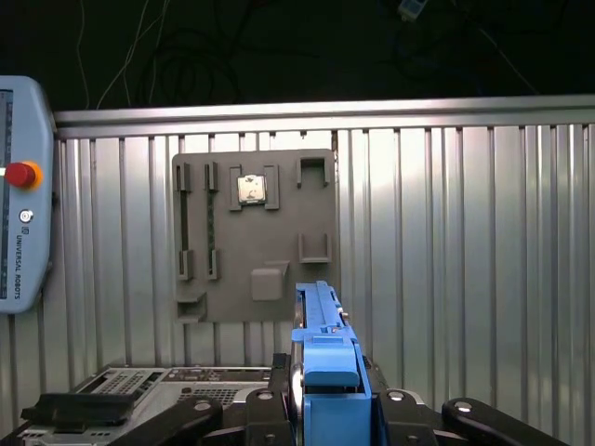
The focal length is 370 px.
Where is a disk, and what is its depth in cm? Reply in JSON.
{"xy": [322, 362], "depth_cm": 11.7}
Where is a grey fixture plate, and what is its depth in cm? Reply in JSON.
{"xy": [256, 232], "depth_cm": 46.7}
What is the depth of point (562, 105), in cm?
46.5
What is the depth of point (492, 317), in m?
0.474
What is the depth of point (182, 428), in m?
0.093
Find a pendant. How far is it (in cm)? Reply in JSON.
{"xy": [19, 185], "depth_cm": 43.1}
